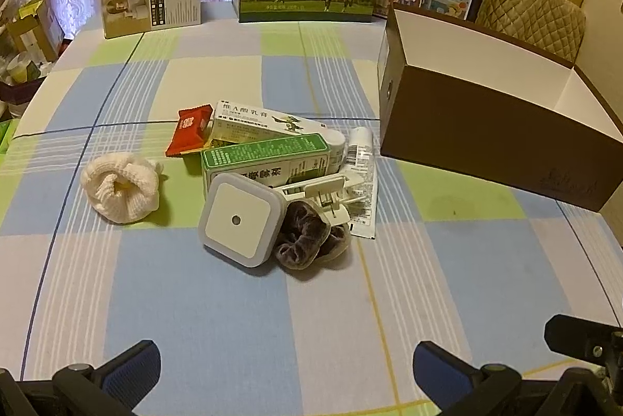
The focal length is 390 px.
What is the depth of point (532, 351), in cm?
29.8
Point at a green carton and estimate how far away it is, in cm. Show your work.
Pixel: (267, 158)
Edges: (202, 173), (329, 154)
Apparent span = √((329 - 202)² + (173 - 154)²) = 128 px
True span ≈ 11.6 cm
Distance = focal length · true span / apparent span = 390 · 11.6 / 128 = 35.3 cm
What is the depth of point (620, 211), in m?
0.737
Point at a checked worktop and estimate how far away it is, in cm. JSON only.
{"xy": [246, 335], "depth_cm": 29.3}
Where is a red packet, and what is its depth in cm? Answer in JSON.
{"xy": [191, 129], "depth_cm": 40.2}
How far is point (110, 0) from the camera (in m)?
0.521
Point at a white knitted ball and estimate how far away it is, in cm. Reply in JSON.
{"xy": [121, 192], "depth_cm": 32.5}
